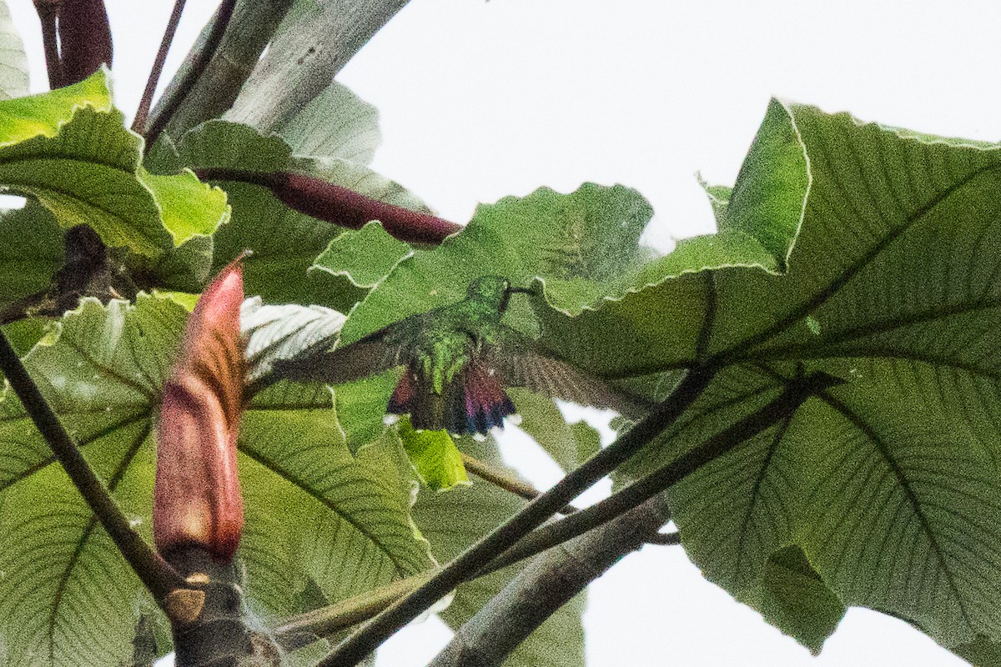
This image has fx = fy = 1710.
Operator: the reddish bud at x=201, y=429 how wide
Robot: 3 cm
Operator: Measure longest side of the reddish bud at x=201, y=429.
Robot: 10 cm
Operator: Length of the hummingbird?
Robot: 13 cm
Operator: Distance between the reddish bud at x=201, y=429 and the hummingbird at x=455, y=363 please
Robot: 9 cm
